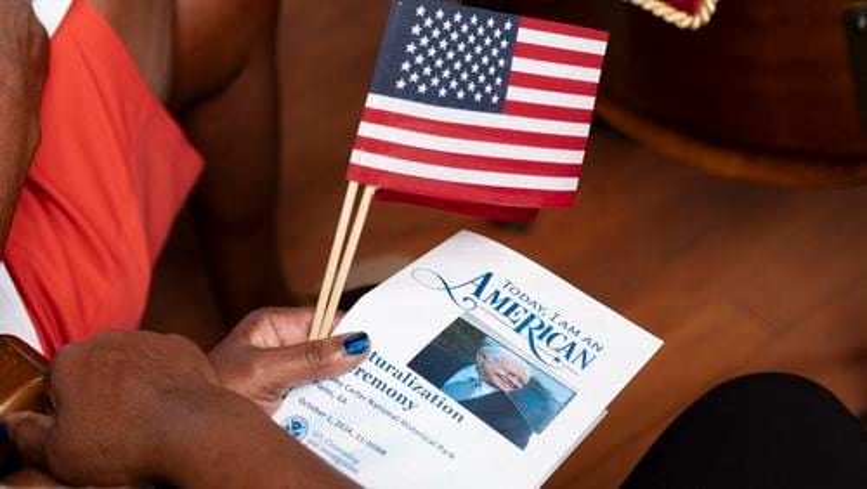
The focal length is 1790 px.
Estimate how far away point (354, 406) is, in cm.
108.8
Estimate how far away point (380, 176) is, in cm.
114.9
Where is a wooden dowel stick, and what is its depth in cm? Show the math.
Location: (333, 259)
Opposite edges: (312, 339), (354, 182)
Apparent span = √((354 − 312)² + (339 − 182)²) = 163 px
True span ≈ 10.0 cm
Depth = focal length × true span ÷ apparent span = 1790 × 10.0 ÷ 163 = 109.8 cm
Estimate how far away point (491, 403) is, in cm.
110.0
